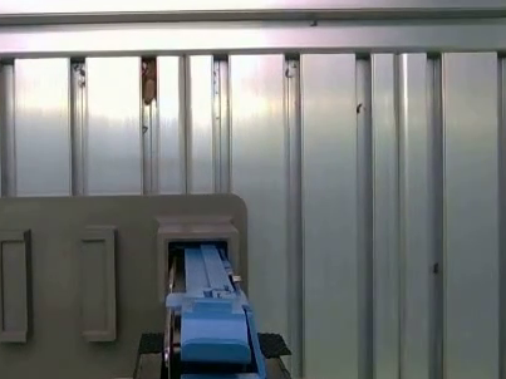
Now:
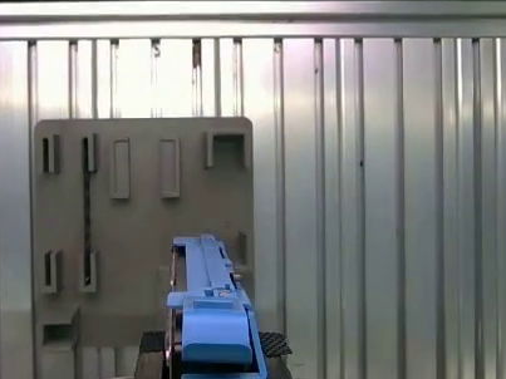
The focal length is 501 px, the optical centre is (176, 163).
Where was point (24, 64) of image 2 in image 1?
out of view
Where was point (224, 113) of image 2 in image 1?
[196, 185]
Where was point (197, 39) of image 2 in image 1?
[152, 55]
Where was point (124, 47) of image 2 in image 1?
[26, 69]
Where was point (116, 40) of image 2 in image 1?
[12, 58]
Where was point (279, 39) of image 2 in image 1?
[293, 55]
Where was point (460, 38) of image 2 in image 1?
out of view
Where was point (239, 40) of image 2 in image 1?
[225, 57]
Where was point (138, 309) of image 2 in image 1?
out of view
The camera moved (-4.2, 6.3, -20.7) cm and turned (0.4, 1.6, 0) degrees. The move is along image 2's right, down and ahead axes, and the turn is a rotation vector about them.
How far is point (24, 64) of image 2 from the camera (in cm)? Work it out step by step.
Same point in image 1: out of view, so can't triangulate
Depth by eye ≈ 48.1 cm
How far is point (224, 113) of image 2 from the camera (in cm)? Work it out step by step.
Same point in image 1: (196, 185)
Lens distortion: small
Without the rotation = (196, 185) rotated by (-0.4, -1.6, 0) degrees = (182, 188)
Shift in y = 188 - 113 = 75 px
Pixels from centre = 188 - 163 = 25 px
Depth = (focal length * move down - pixels from centre * move ahead) / shift = (501 * 6.3 - 25 * (-20.7)) / 75 = (3156.3 - (-517.5)) / 75 = 3673.8 / 75 = 49.0 cm
